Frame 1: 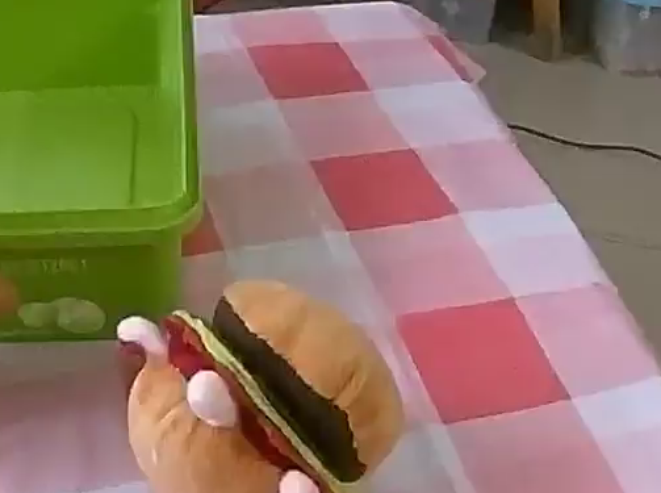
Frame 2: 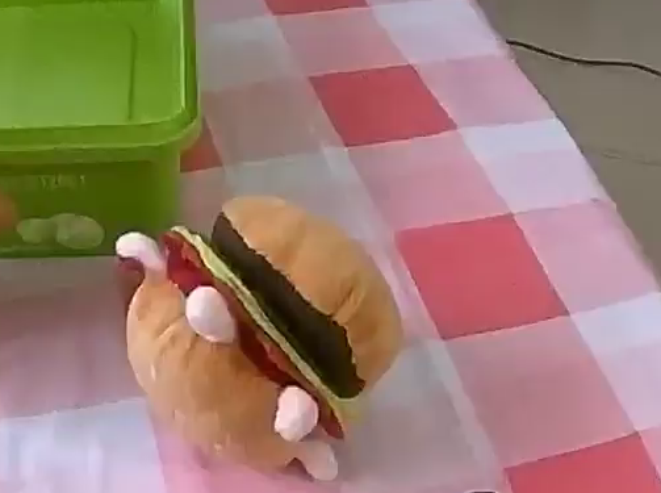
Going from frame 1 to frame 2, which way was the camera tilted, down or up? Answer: Down.
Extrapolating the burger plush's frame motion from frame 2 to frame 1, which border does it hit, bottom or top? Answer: Bottom.
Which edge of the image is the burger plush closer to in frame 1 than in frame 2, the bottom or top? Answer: Bottom.
